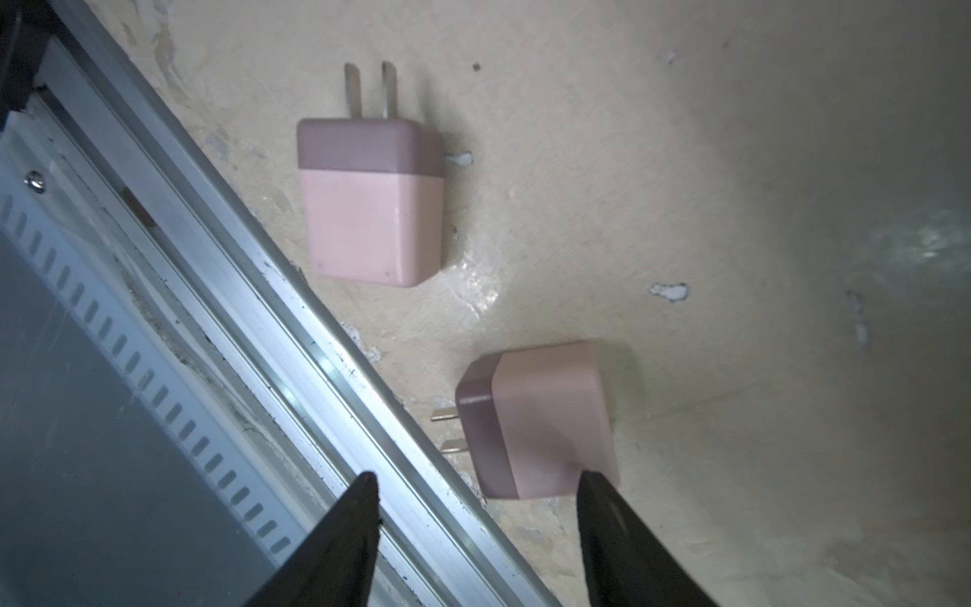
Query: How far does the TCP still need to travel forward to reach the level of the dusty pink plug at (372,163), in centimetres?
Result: Around 4.1 cm forward.
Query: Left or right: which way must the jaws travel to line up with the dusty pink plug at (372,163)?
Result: It's left for the dusty pink plug at (372,163).
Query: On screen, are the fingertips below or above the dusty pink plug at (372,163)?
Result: In the photo, the fingertips are below the dusty pink plug at (372,163).
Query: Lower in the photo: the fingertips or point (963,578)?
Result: In the photo, point (963,578) appears lower than the fingertips.
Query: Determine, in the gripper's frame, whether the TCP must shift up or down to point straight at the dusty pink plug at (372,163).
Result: Shift up.
